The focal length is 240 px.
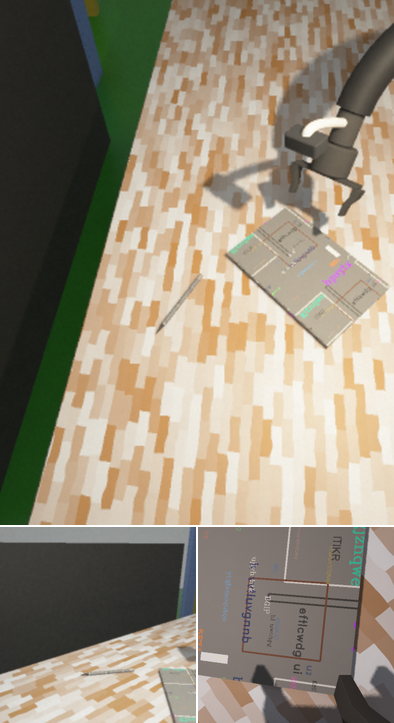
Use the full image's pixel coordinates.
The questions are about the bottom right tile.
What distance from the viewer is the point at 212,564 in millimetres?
224

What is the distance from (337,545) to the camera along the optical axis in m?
0.223

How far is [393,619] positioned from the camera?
0.775ft

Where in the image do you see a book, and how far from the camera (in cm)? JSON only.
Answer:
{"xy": [241, 594], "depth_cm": 22.5}

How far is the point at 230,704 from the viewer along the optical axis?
0.784 ft

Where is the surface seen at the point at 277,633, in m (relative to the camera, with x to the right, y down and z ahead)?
(-0.018, 0.008, 0.225)

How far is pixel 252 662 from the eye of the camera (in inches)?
8.88

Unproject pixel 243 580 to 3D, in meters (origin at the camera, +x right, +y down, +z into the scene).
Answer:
(-0.050, -0.043, 0.224)

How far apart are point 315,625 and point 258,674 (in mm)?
70

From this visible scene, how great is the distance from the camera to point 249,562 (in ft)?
0.735

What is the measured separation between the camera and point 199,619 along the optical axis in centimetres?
22.5

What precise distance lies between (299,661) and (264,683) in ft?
0.127

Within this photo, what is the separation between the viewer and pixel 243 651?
22.5cm
